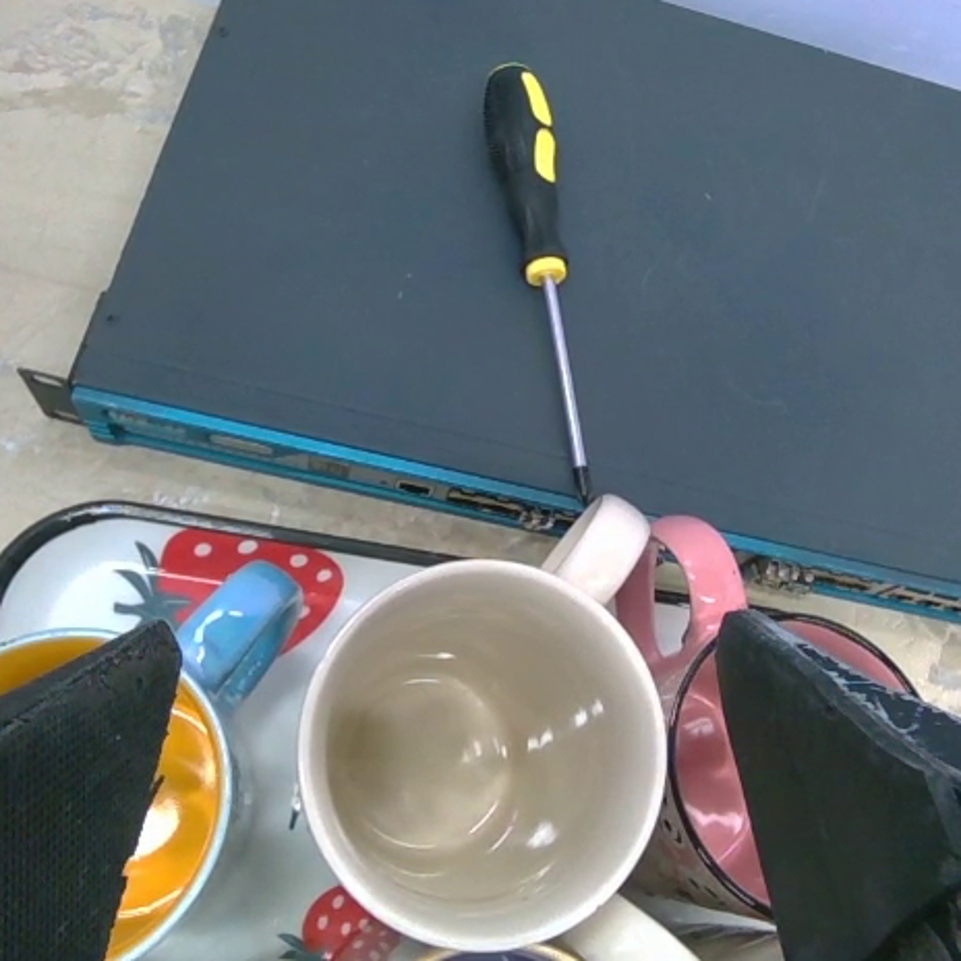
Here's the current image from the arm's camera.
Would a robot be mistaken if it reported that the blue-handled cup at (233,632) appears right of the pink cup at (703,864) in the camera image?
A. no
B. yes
B.
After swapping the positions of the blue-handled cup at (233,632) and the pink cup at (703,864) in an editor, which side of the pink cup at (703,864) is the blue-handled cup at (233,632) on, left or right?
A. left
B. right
B.
